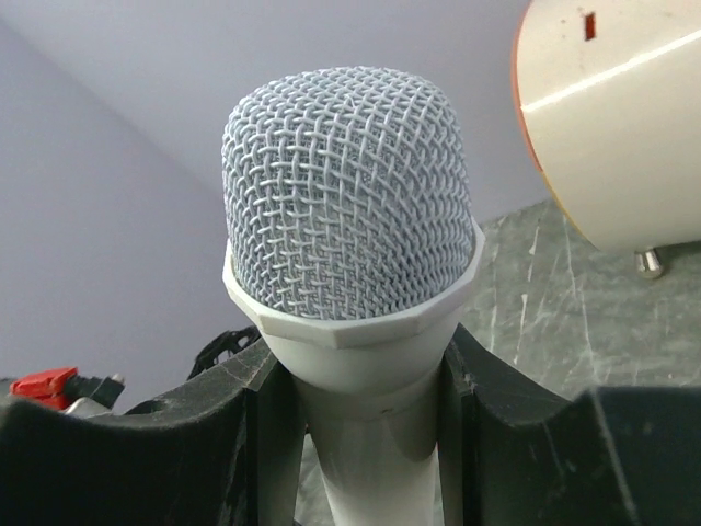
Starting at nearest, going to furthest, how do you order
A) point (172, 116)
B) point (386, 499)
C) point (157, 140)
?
point (386, 499)
point (172, 116)
point (157, 140)

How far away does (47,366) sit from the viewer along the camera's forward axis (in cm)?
68.0

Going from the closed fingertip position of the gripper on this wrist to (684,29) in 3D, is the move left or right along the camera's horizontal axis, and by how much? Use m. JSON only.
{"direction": "right", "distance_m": 0.185}

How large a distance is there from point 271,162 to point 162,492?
47 millimetres

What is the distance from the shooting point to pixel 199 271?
85.7cm

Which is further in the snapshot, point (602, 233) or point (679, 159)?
point (602, 233)

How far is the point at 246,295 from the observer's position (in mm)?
84

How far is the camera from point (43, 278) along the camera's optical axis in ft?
2.31

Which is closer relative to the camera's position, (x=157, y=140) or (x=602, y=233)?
(x=602, y=233)

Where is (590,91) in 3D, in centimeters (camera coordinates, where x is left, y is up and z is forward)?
(-16.1, 11.5, 30.2)

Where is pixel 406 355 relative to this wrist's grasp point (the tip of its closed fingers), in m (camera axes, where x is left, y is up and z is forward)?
(-0.002, 0.001, -0.063)

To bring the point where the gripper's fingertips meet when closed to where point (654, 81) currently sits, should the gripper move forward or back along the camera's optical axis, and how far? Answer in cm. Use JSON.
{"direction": "forward", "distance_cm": 12.5}

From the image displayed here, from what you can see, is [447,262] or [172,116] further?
[172,116]

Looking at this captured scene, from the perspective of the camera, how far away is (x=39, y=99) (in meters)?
0.76

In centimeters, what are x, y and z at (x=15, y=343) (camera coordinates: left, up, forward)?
(43.9, -10.6, 66.4)

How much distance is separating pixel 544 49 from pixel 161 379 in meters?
0.70

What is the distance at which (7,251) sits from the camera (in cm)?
68.3

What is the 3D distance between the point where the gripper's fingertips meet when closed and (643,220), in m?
0.29

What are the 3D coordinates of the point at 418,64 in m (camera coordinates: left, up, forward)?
(-0.081, 0.234, 0.552)

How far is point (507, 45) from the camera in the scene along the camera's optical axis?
0.49m

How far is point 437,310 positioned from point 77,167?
82.8 centimetres

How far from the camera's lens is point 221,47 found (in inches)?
25.42

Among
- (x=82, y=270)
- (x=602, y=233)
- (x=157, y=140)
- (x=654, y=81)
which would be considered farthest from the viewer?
(x=157, y=140)

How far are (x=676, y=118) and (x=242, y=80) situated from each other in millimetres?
556

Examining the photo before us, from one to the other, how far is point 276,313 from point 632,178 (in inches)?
12.73

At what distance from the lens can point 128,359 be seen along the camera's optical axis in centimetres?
74.8

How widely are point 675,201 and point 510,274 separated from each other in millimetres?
266
